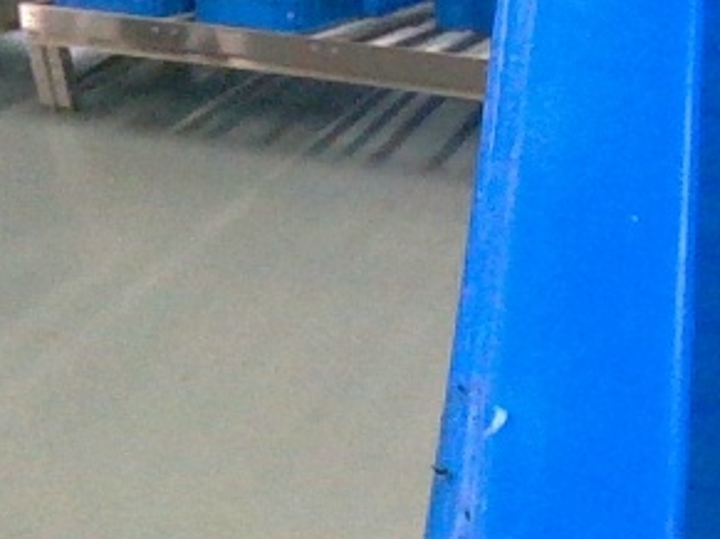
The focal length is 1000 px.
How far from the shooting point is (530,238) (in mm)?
79

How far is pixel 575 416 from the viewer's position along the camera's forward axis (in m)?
0.072

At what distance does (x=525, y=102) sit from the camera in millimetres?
85

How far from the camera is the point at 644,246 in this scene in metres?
0.077

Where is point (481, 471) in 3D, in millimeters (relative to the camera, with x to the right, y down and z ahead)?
(9, 15, 72)

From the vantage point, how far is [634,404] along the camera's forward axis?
7.1cm

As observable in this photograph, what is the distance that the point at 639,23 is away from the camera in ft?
0.288

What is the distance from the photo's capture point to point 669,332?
0.073 metres

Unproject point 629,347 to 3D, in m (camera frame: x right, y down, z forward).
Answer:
(0.020, 0.006, 0.073)

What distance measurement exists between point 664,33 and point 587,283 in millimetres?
25

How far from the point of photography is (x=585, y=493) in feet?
0.228

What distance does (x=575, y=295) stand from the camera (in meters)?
0.076

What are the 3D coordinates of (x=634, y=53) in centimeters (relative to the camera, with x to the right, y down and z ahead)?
(2.3, -1.8, 8.6)
